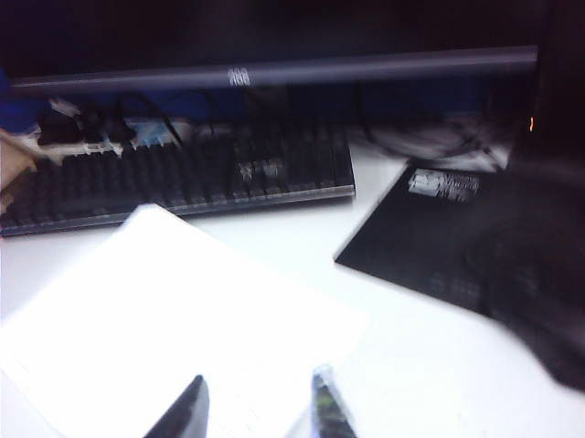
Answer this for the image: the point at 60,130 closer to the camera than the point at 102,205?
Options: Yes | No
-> No
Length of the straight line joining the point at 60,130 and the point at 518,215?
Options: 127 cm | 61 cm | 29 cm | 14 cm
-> 61 cm
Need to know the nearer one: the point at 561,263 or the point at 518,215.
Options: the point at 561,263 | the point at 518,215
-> the point at 561,263
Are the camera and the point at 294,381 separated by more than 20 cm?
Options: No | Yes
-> Yes
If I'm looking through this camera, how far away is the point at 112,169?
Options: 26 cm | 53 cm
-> 53 cm
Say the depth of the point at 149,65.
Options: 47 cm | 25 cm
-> 47 cm
